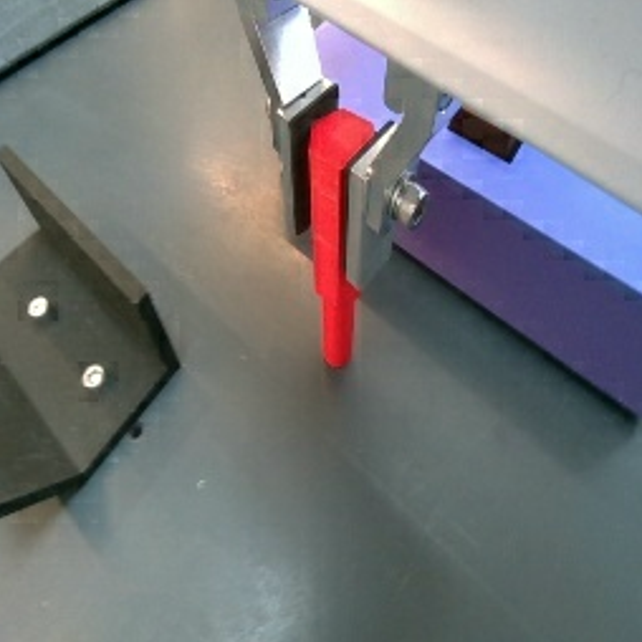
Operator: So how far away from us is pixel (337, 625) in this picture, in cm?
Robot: The camera is 15.3 cm from pixel (337, 625).
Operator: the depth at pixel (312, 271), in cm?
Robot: The depth is 22.7 cm.
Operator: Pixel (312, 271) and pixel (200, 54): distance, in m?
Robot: Close to 0.198 m.
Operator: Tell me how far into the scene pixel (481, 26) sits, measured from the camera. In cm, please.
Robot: Close to 6.4 cm.
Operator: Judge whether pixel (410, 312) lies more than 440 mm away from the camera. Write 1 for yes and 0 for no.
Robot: 0
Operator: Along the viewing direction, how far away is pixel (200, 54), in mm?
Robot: 323 mm or so.
